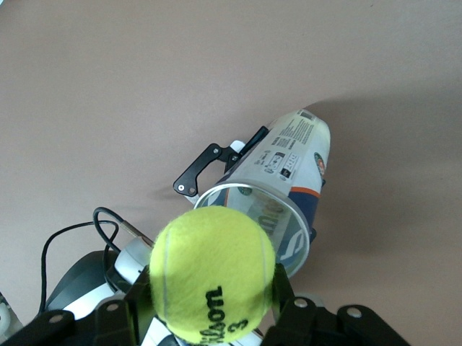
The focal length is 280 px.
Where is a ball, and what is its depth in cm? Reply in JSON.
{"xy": [213, 274], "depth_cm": 12.3}
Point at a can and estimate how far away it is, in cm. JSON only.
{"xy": [292, 169], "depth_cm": 19.7}
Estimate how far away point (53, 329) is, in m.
0.097
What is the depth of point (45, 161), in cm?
58.9
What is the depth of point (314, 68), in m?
0.323
